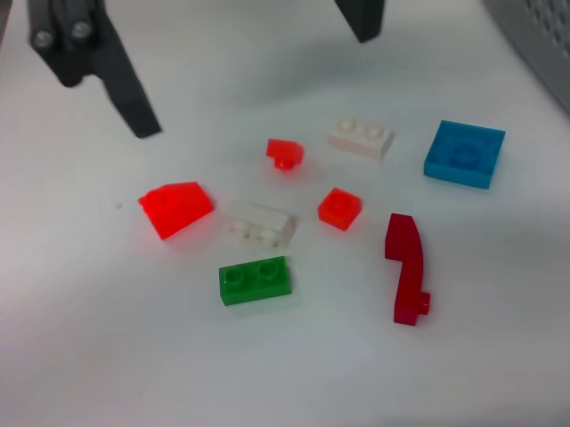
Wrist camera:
Q: Give the 3D distance separating the blue block seen at (463,154) and the dark red curved block seen at (405,265). Report lengths in mm.
A: 71 millimetres.
Q: camera to the dark red curved block seen at (405,265) distance pls
Report lengths in mm.
A: 231 millimetres.
Q: Looking at this photo, what's the depth of the green brick seen at (256,280) in mm?
A: 241 millimetres.
Q: At what distance from the camera does the blue block seen at (463,154) appear in mm?
A: 266 millimetres.
Q: Depth reading at the bright red block seen at (176,209) in mm?
A: 267 millimetres.
Q: what depth is pixel (90,342) at
Report lengths in mm.
A: 246 millimetres.
